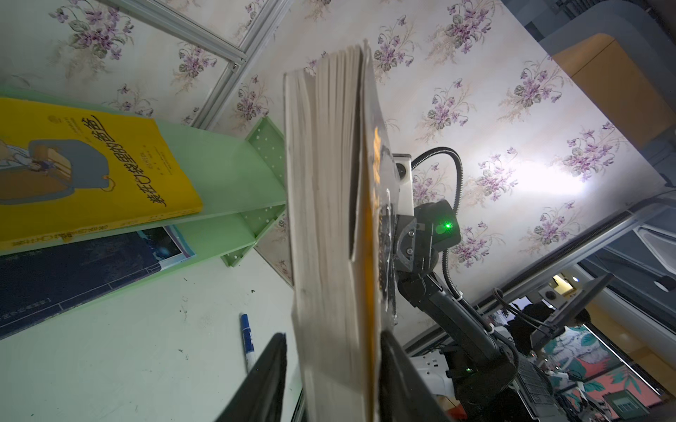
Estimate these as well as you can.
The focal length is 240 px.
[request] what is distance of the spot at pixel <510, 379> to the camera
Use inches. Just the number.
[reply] 16.8
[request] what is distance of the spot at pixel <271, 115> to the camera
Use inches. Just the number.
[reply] 30.0
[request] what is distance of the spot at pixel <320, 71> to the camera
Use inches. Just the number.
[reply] 2.8
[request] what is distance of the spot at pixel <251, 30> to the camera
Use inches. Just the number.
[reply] 26.6
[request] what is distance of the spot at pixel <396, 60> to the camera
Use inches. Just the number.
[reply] 26.0
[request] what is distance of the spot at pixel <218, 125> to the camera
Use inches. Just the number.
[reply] 31.6
